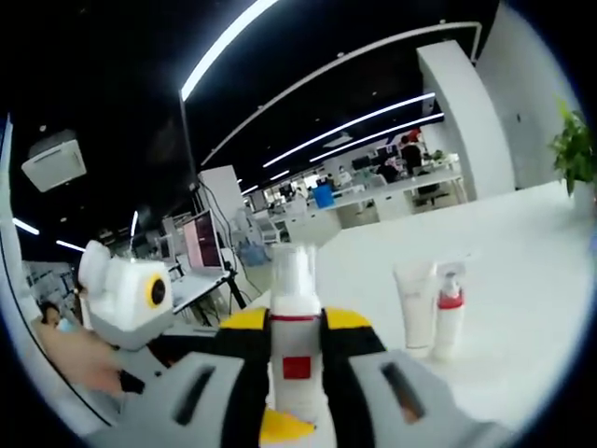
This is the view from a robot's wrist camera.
Distance of the spot at column 396, row 217 from the lens (meters)? No need to be exact. 2.2 meters
Could you estimate how far the spot at column 395, row 189 is from the camera (meters)? No need to be exact. 2.3 meters
What's the depth of the spot at column 379, row 90 in this frame (meters)? No need to be exact. 3.0 meters
